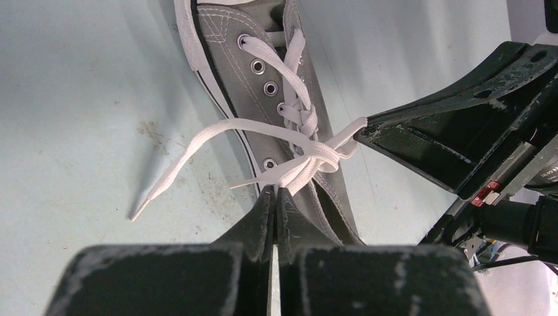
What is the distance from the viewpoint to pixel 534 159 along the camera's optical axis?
169 mm

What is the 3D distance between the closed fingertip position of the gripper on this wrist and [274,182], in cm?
0.7

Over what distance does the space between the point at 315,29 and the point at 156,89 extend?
151 mm

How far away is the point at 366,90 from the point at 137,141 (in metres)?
0.224

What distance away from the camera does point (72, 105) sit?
0.525 feet

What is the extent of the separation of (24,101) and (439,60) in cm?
42.5

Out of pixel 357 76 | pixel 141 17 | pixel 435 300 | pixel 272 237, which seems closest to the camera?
pixel 435 300

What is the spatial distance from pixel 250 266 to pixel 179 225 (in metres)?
0.172

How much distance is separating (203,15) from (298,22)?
6.7cm

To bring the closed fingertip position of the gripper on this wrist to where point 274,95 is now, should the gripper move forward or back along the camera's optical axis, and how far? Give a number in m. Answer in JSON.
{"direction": "forward", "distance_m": 0.035}

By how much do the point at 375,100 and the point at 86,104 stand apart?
0.260 metres

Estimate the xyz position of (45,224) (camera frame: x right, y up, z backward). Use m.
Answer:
(-0.132, -0.037, -0.157)

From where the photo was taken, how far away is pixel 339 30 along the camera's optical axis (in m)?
0.271

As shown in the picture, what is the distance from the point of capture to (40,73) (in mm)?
152

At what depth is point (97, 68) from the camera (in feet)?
0.544

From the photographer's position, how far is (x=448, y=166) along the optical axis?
0.627ft

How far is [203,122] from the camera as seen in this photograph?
8.00 inches

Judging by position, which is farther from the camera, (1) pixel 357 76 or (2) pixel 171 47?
(1) pixel 357 76

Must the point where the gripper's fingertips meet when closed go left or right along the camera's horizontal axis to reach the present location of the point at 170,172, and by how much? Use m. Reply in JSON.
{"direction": "left", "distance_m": 0.072}

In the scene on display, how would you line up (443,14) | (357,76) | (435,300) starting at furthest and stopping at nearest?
(443,14), (357,76), (435,300)

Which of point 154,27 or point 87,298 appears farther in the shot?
point 154,27

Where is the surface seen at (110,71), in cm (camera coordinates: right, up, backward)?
(-10.3, 5.3, -17.0)

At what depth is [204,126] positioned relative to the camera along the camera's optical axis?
0.204m

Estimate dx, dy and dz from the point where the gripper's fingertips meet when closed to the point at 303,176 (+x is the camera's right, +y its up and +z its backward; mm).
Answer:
(15, 8, -11)

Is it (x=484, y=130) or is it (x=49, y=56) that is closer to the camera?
(x=49, y=56)

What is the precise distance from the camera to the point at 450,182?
0.192m

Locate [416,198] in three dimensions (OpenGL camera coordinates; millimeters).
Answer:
(173, -51, -359)
